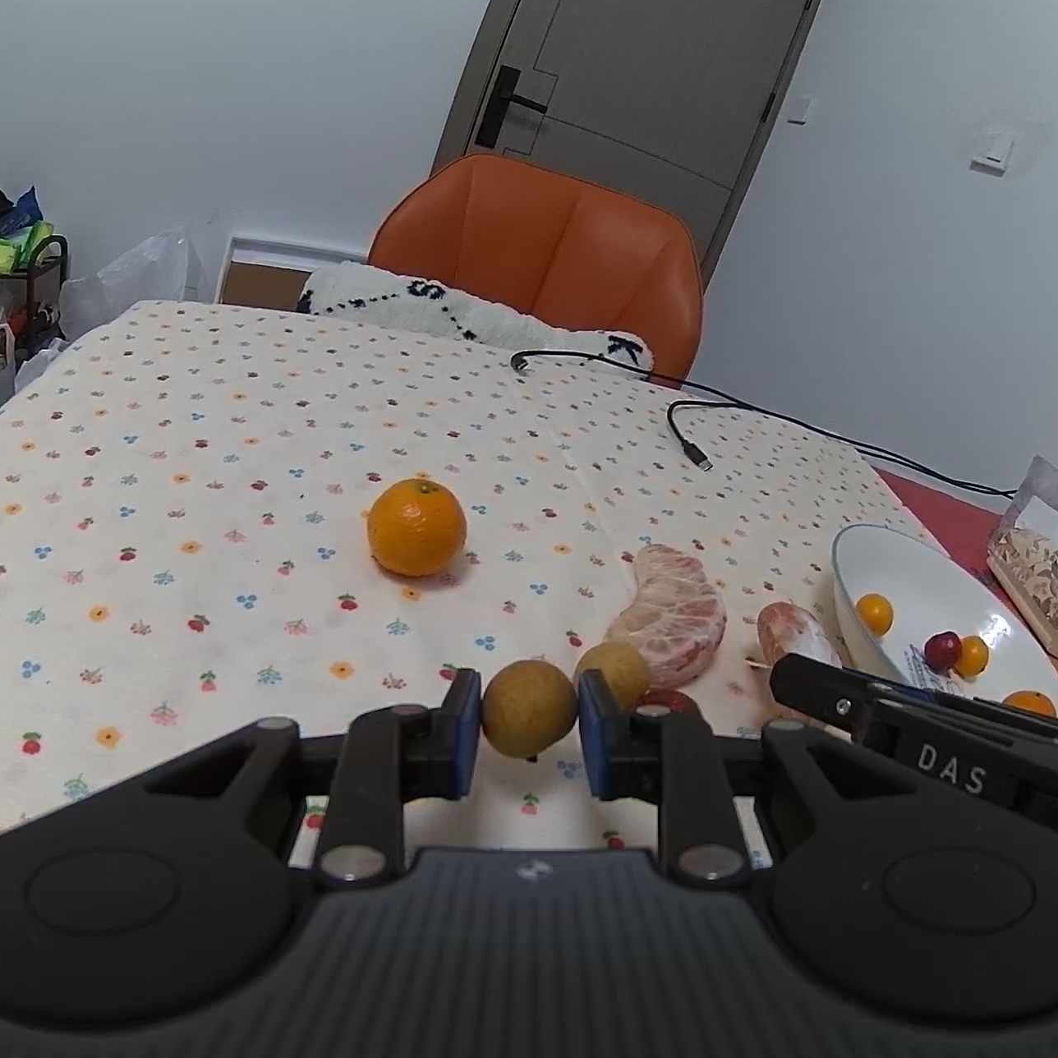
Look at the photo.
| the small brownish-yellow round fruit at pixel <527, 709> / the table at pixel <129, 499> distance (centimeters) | 19.4 |
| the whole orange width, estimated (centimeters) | 3.8 |
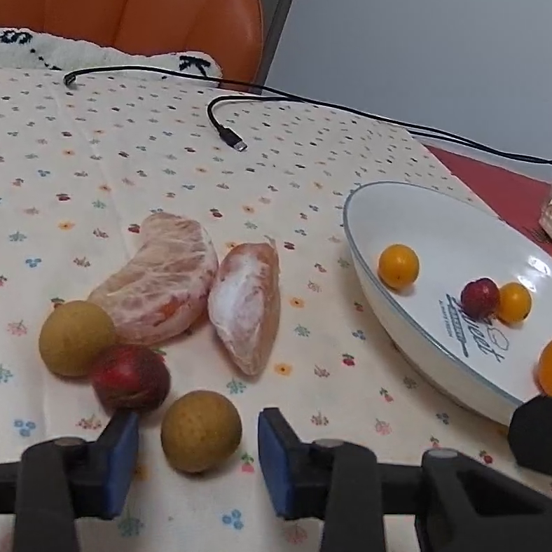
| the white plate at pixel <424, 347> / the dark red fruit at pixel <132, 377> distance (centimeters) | 11.9 |
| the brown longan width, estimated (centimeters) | 2.6 |
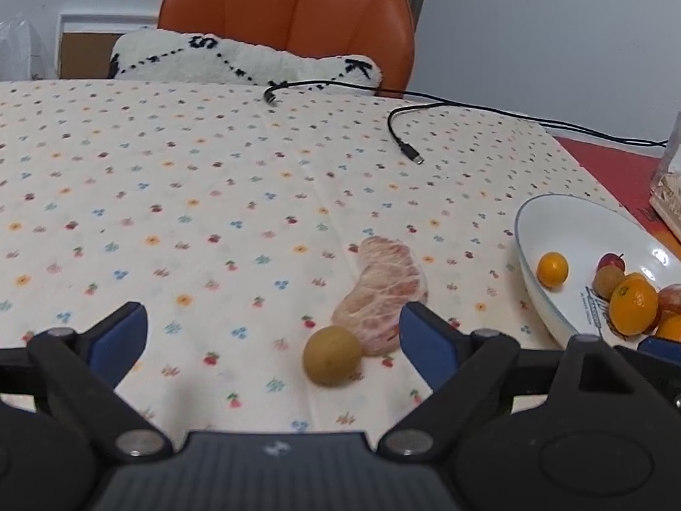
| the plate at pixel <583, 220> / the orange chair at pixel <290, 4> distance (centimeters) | 69.3 |
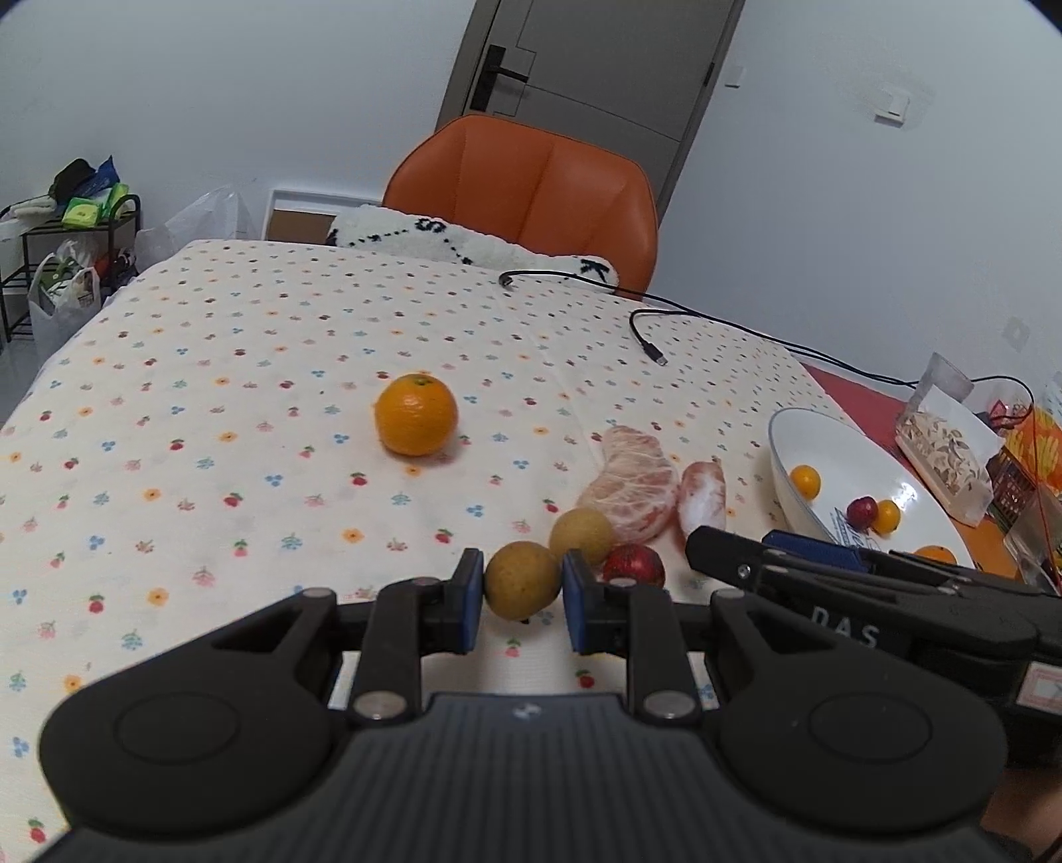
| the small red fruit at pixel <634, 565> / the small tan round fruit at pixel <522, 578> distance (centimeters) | 6.2 |
